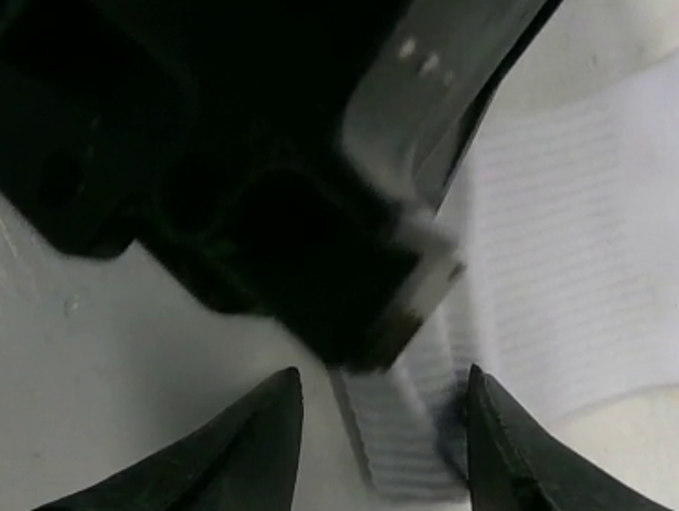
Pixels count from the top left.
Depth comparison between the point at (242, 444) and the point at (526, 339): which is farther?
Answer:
the point at (526, 339)
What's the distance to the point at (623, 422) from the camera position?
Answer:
176 millimetres
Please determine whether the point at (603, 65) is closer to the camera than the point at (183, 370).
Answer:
no
